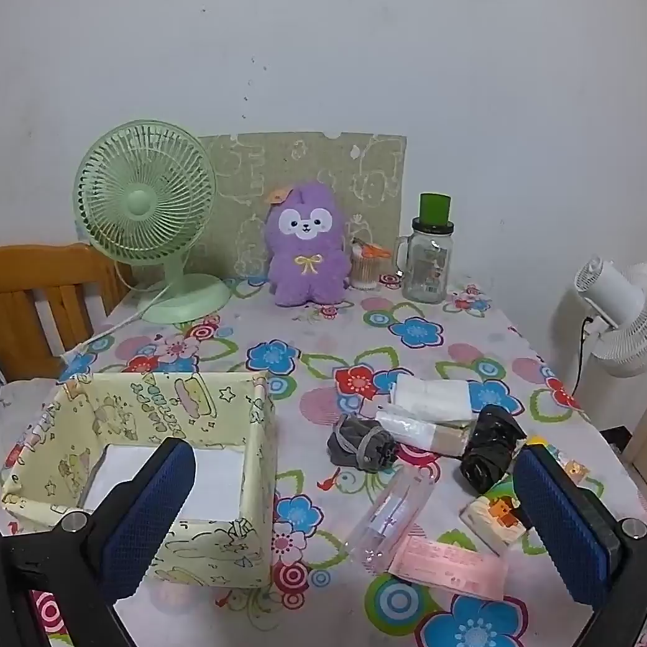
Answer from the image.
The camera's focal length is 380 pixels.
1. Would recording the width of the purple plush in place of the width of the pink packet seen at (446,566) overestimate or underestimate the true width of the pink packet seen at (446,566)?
overestimate
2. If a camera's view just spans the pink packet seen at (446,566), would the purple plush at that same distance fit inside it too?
no
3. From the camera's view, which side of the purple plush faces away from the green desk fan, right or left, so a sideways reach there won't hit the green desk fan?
right
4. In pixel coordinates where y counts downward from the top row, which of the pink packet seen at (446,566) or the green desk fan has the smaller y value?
the green desk fan
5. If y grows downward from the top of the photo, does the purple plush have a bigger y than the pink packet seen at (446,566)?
no
